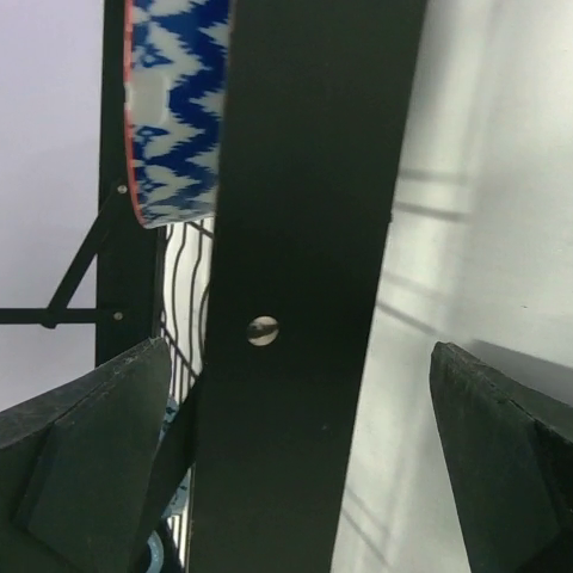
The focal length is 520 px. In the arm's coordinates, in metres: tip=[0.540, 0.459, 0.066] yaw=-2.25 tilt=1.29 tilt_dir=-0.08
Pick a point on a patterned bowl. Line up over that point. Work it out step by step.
Patterned bowl: at (178, 29)
Where the gripper would land: (415, 344)
Gap right in the picture ≈ 0.013 m, ignoring height (the point only appears left of the landing spot because of the viewpoint)
Gap up in the picture ≈ 0.078 m
Picture right, in the arm's axes = (cos(yaw), sin(yaw)) = (cos(-2.25), sin(-2.25)) = (-0.628, -0.778)
Picture up, in the arm's axes = (-sin(yaw), cos(yaw)) = (0.778, -0.628)
Move = gap right · picture right + gap up · picture up = 0.013 · (-0.628, -0.778) + 0.078 · (0.778, -0.628) = (0.053, -0.059) m
New position = tip + move = (0.540, 0.459) + (0.053, -0.059) = (0.593, 0.400) m
Distance to move = √(0.053² + (-0.059)²) = 0.079 m
Lined up before moving (within 0.02 m)? 0.079 ≥ 0.02, so no
